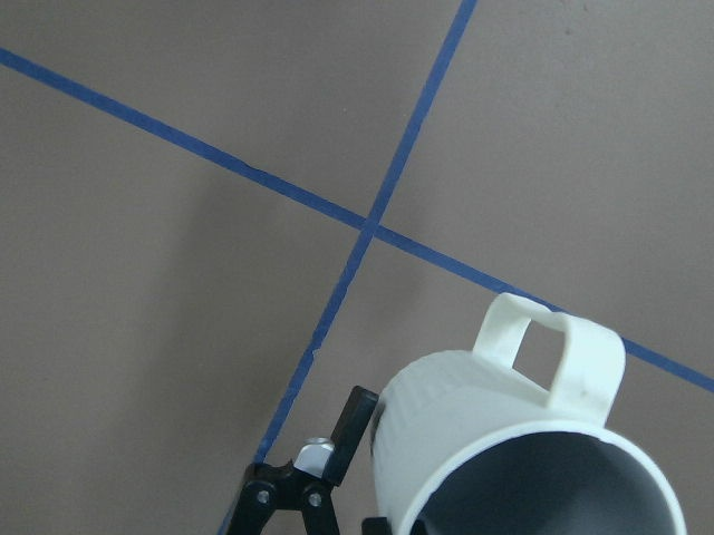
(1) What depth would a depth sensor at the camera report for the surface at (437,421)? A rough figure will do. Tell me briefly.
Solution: The camera is 17 cm from the surface at (437,421).
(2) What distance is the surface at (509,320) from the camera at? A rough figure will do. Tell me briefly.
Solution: About 23 cm from the camera.
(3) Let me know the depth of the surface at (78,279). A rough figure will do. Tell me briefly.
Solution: Roughly 37 cm.
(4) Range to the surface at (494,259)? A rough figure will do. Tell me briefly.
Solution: 39 cm from the camera.
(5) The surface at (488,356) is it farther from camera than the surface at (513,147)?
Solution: No.
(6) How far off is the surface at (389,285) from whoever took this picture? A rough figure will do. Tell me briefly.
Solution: That's 39 cm.
